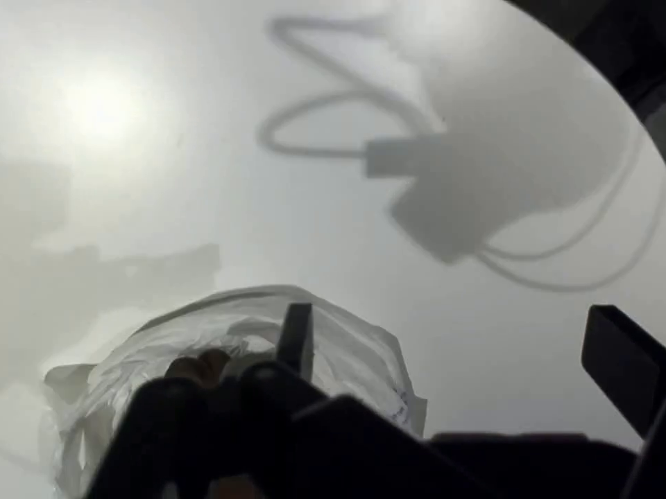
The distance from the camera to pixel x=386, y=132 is 45.0 cm.
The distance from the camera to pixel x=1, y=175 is 41.8 cm.
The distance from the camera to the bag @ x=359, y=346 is 47.4 cm.
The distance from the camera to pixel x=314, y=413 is 9.4 cm.
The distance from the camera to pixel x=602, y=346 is 14.6 cm.
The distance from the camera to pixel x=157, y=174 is 43.5 cm.
